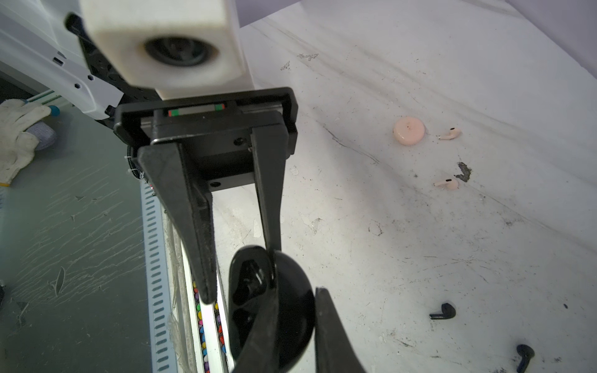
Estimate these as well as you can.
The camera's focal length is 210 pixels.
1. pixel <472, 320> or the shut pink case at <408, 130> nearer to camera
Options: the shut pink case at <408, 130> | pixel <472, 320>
pixel <472, 320>
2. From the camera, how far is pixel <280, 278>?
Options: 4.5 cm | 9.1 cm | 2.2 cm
9.1 cm
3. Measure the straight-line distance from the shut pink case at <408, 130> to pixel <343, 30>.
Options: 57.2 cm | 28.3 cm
28.3 cm
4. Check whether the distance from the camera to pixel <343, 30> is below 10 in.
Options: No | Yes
No
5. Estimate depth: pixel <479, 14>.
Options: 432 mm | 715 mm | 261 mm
432 mm
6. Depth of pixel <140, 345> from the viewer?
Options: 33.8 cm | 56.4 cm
33.8 cm
